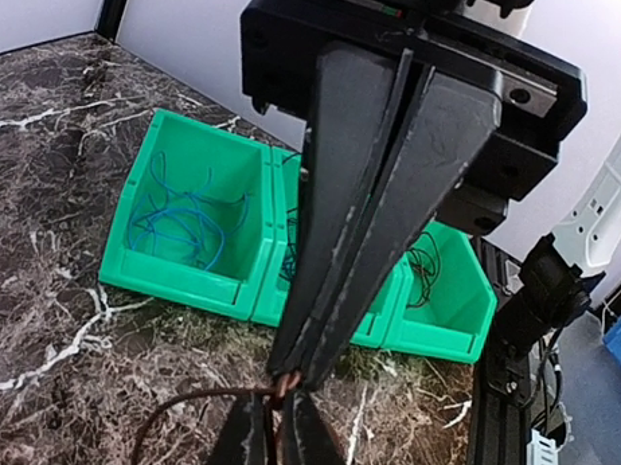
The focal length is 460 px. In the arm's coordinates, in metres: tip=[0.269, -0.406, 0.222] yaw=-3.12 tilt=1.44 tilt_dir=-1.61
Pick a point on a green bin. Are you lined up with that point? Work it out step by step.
Green bin: at (198, 245)
Where the gripper would land, going straight down: (274, 411)
Error right in the image ≈ 0.012 m (measured in the arm's xy plane; from this camera angle, the point appears left of the landing spot)
Error up in the image ≈ 0.268 m
Image right, in the arm's axes = (cos(yaw), sin(yaw)) = (cos(-3.12), sin(-3.12)) = (-1.000, -0.022)
Image up, in the arm's axes = (-sin(yaw), cos(yaw)) = (0.022, -1.000)
Move = error right · image right + error up · image up = 0.012 · (-1.000, -0.022) + 0.268 · (0.022, -1.000) = (-0.006, -0.268) m
New position = tip + move = (0.269, -0.406) + (-0.006, -0.268) = (0.263, -0.674) m
Length of the move = √((-0.006)² + (-0.268)²) = 0.268 m
Lined up (within 0.02 m)? 0.268 ≥ 0.02, so no
